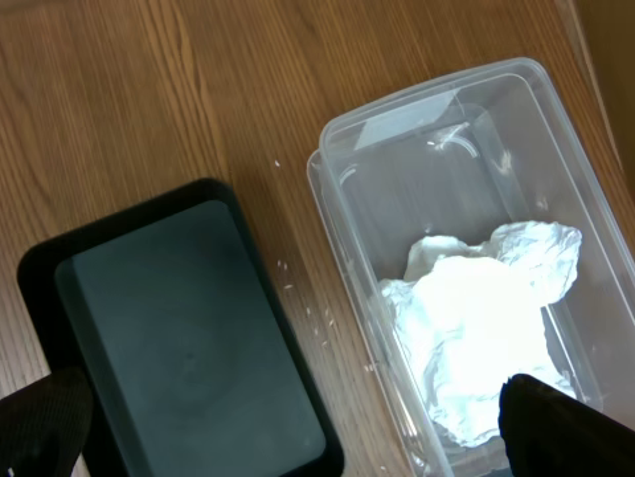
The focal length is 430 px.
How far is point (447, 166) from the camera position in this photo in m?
0.426

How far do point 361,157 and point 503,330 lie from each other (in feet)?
0.640

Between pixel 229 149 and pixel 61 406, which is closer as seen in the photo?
pixel 61 406

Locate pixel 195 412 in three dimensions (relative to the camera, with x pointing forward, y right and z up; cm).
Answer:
(37.1, -10.8, -15.3)

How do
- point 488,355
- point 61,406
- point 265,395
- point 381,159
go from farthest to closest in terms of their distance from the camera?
point 381,159 → point 265,395 → point 488,355 → point 61,406

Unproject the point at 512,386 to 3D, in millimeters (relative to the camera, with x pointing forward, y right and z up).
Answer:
(94, 42, -32)

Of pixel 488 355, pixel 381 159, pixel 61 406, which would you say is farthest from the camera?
pixel 381 159

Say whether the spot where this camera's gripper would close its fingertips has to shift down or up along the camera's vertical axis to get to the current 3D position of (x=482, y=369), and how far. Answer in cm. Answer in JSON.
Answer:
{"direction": "down", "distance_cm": 7.0}

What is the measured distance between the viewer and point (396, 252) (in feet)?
1.342

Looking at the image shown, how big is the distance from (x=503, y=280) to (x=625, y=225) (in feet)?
0.627

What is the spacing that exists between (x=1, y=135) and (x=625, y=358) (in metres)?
0.569

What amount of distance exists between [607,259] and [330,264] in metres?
0.220

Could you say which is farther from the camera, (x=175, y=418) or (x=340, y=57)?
(x=340, y=57)

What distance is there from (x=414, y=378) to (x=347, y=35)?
1.097 feet

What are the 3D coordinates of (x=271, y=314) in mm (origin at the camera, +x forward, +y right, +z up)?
(390, -42, -69)

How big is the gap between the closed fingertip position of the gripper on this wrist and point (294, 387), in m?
0.306

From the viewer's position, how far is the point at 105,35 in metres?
0.408

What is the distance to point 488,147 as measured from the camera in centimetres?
42.4

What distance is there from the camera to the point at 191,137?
1.327 ft

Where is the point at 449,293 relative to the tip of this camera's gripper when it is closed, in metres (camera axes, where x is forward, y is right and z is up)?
(0.254, 0.110, -0.010)

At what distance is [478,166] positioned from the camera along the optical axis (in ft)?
1.407

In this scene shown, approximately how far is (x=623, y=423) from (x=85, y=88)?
0.571 meters

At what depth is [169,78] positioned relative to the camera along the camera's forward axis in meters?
0.410

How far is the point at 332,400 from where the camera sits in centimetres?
38.8

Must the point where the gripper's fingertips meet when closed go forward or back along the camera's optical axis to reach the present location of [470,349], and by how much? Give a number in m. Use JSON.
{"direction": "forward", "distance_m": 0.253}

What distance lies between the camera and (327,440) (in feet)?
1.250

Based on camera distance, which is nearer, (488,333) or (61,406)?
(61,406)
